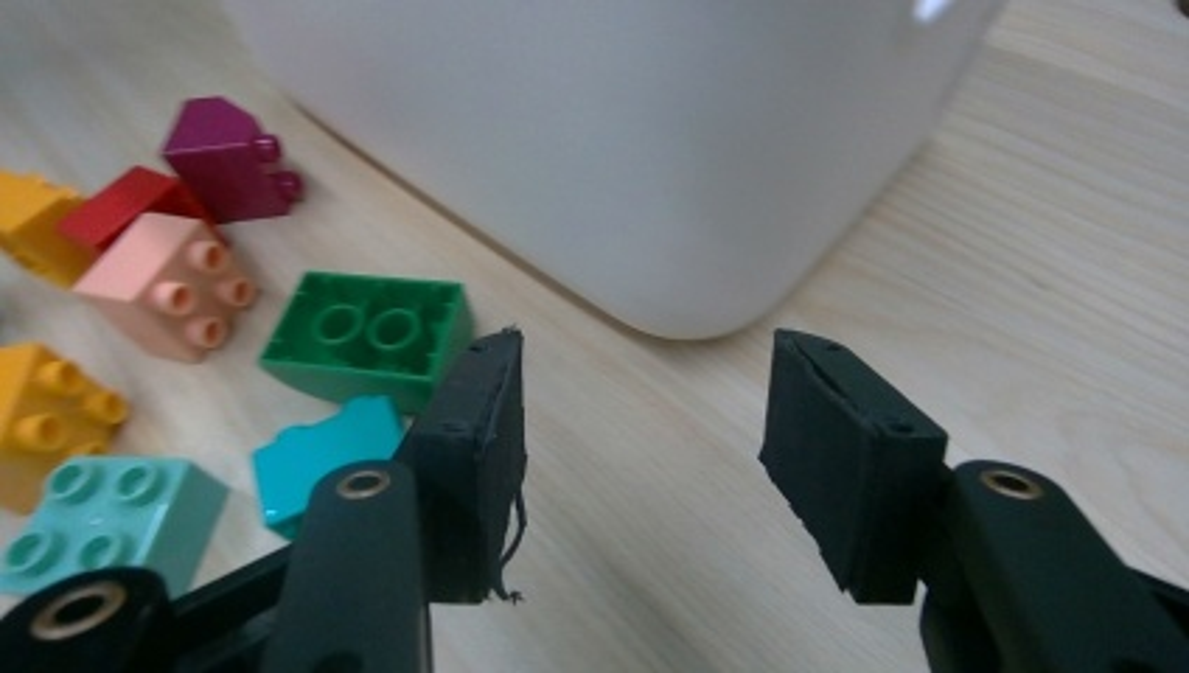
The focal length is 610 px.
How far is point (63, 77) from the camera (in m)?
0.287
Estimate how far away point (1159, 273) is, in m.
0.190
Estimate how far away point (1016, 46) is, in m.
0.267
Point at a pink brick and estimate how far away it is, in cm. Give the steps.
Pixel: (166, 287)
Endpoints: (129, 334), (214, 242)
Apparent size = √((214 − 129)² + (334 − 242)²) = 125 px
Real size ≈ 3.6 cm
Depth = focal length × real size / apparent size = 610 × 3.6 / 125 = 17.6 cm
